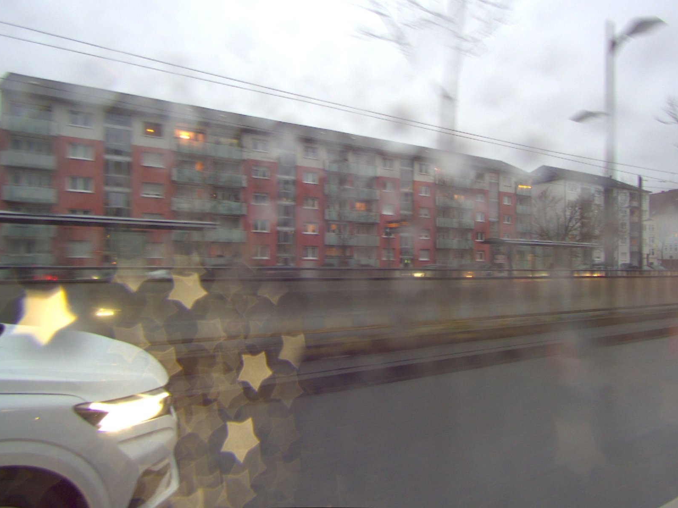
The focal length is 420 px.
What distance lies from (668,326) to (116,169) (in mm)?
40867

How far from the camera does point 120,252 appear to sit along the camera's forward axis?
15.3m

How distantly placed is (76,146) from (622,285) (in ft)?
127

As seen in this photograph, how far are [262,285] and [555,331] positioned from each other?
12.1 metres

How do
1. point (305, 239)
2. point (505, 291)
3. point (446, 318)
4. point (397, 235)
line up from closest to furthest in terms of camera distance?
1. point (446, 318)
2. point (505, 291)
3. point (305, 239)
4. point (397, 235)

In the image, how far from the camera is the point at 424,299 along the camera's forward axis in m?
6.88

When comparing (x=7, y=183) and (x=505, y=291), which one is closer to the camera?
(x=505, y=291)

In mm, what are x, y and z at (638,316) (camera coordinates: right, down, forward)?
(6768, 1373, 9708)

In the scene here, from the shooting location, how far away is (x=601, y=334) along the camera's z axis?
8.04m

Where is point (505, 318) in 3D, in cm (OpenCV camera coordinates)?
(305, 114, 777)

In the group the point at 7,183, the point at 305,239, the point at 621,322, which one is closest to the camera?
the point at 621,322

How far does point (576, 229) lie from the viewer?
208ft

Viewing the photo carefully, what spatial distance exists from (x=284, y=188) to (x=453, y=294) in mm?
38112

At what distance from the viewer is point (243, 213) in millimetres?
41204

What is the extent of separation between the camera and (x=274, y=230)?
42846 mm

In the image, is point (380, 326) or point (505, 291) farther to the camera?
point (505, 291)

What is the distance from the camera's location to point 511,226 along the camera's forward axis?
204ft

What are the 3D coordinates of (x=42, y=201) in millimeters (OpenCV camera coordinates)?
(-24109, -4118, 33011)

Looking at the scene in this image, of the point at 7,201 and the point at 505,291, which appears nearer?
the point at 505,291

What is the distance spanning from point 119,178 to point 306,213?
18.5 metres

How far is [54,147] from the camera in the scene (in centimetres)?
3309

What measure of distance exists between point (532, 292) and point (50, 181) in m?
38.5

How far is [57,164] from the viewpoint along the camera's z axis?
109 ft
